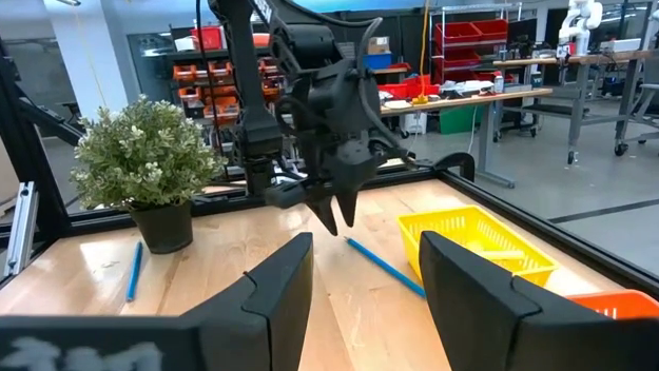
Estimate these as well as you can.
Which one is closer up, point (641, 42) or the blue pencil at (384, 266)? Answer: blue pencil at (384, 266)
